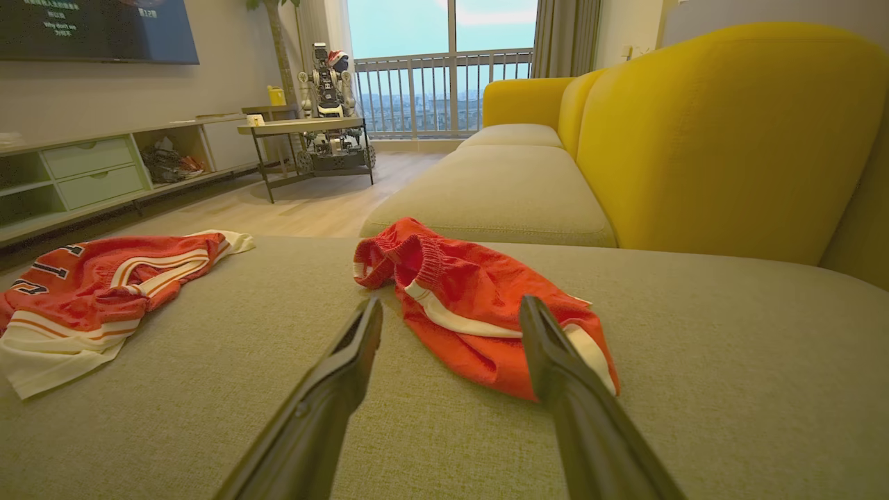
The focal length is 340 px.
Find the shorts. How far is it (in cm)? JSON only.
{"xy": [472, 312], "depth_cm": 29.0}
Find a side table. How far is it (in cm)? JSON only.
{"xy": [305, 128], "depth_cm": 211.4}
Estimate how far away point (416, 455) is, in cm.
22.6
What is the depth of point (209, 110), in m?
2.671
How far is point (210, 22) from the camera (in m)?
2.581
